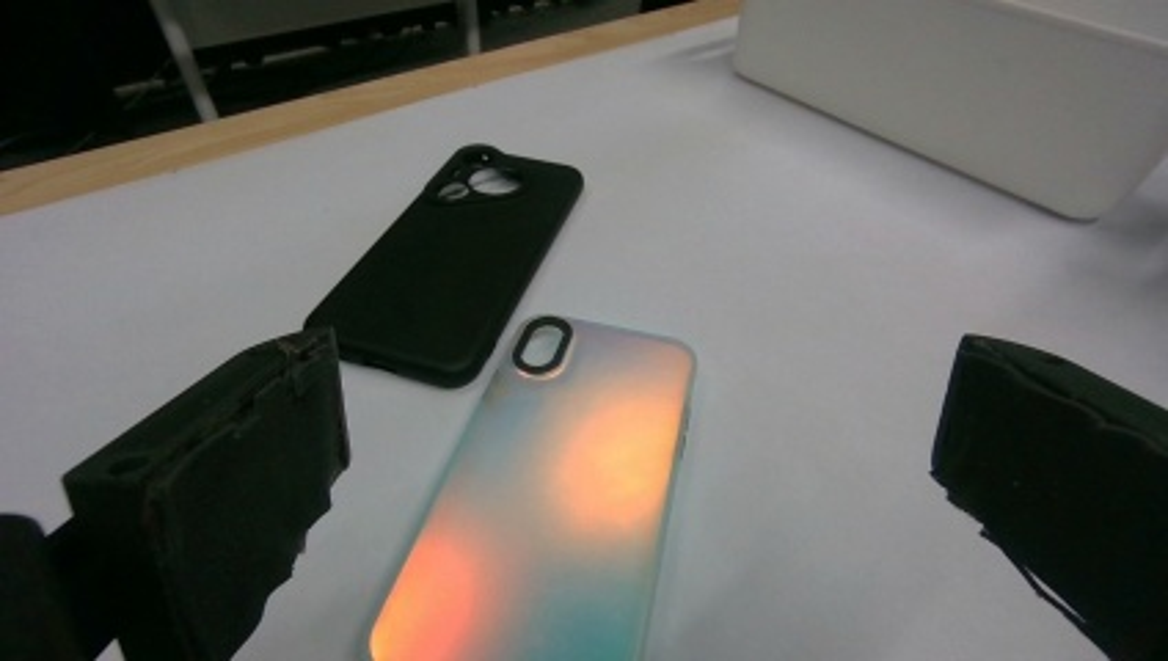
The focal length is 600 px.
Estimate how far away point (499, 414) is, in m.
0.219
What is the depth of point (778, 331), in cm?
26.4
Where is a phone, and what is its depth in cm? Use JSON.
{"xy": [524, 585], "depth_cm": 17.8}
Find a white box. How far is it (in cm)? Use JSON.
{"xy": [1012, 86], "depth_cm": 32.1}
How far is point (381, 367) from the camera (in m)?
0.238
